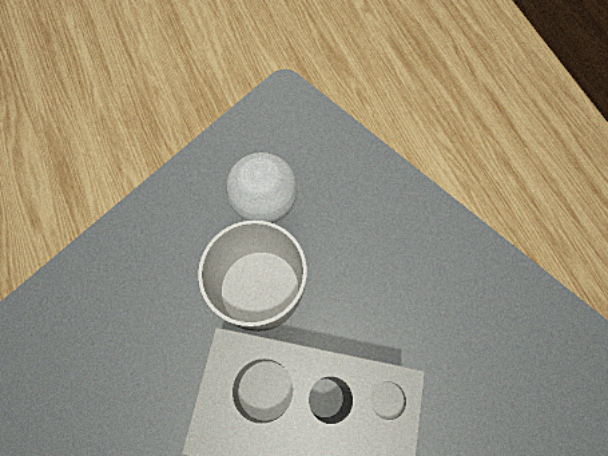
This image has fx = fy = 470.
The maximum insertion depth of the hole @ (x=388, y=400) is 0.007 m.
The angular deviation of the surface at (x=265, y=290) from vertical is 90°.
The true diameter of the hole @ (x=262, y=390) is 0.036 m.
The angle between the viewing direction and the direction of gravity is 19°.
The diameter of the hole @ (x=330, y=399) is 0.026 m.
